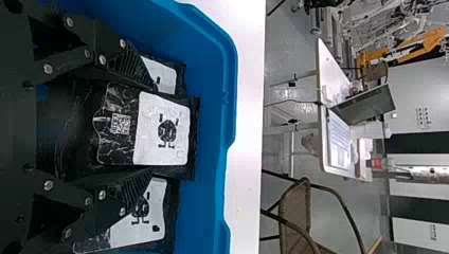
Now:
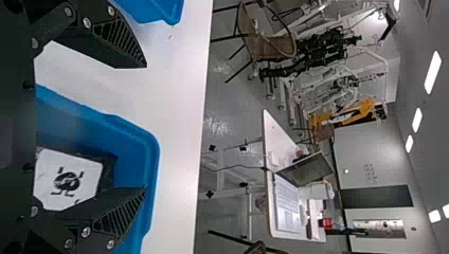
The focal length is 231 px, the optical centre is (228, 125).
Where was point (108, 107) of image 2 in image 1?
hidden
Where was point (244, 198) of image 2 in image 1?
[286, 138]
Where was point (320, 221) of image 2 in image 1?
[368, 162]
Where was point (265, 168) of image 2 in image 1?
[319, 103]
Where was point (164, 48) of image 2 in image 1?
out of view
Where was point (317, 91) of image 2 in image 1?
[372, 22]
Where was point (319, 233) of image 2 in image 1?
[366, 173]
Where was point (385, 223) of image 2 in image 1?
[433, 169]
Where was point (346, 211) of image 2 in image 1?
[389, 156]
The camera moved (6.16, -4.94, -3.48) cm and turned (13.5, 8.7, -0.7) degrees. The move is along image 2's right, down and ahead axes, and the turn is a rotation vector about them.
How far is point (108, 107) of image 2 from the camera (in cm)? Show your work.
In image 1: hidden, so can't triangulate
Depth by eye ≈ 34.4 cm
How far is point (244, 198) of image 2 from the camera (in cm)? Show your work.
In image 1: (286, 138)
Lens distortion: small
Without the rotation = (286, 138) rotated by (-13.5, -8.7, 0.7) degrees = (251, 194)
Disparity in x = 251 - 244 = 7 px, too small to triangulate
Depth by eye ≈ 227.5 cm
